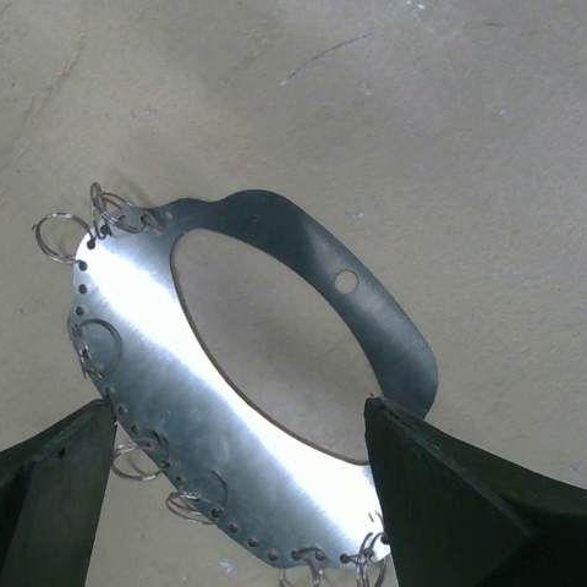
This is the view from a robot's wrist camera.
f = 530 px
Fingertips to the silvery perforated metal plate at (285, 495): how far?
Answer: About 3.3 inches straight-line.
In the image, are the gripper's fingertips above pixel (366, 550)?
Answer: Yes.
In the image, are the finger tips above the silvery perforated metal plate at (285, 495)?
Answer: Yes.
